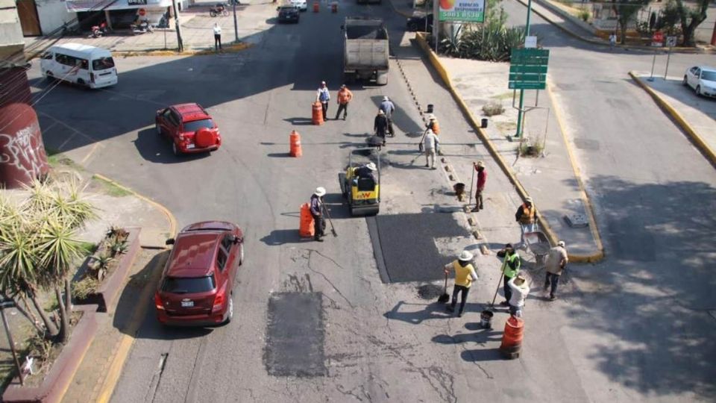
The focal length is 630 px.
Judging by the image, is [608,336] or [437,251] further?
[437,251]

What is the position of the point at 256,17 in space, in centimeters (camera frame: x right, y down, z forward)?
(-805, -1464, 5041)

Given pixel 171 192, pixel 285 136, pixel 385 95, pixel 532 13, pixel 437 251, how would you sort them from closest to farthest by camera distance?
1. pixel 437 251
2. pixel 171 192
3. pixel 285 136
4. pixel 385 95
5. pixel 532 13

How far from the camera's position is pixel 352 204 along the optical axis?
18.1m

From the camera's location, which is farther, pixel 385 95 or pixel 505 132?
pixel 385 95

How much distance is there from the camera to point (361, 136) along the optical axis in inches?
971

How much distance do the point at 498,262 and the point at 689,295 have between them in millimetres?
4438

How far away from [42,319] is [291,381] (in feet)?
15.4

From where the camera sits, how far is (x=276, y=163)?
22.0m

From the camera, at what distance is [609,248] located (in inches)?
669

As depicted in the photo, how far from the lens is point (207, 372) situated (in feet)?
39.4

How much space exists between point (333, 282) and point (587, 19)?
138 ft

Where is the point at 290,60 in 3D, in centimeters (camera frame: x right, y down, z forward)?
(-391, -815, 3669)

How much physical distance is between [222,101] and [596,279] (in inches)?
746

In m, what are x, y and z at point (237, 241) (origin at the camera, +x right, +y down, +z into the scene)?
(-2.89, 0.96, 15.16)

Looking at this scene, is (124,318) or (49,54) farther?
(49,54)

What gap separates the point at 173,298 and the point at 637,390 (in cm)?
905

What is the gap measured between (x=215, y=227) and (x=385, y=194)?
6.34 metres

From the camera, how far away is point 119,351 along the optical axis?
12.6m

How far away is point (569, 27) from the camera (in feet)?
160

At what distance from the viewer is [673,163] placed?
2250 centimetres

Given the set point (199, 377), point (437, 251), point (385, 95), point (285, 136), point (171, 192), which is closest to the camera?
point (199, 377)

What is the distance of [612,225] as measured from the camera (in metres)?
18.1
